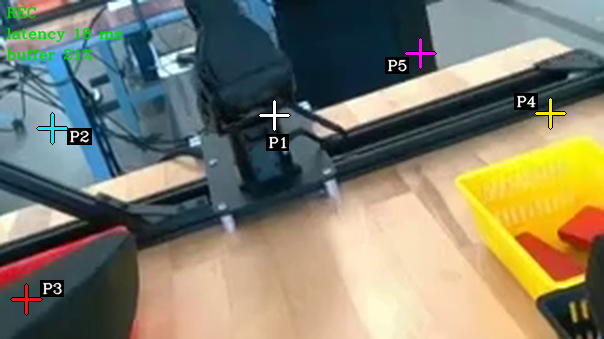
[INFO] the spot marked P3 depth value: 8.2 cm
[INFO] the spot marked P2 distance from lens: 334.8 cm
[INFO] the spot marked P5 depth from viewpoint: 274.2 cm
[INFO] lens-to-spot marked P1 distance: 68.0 cm
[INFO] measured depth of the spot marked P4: 71.0 cm
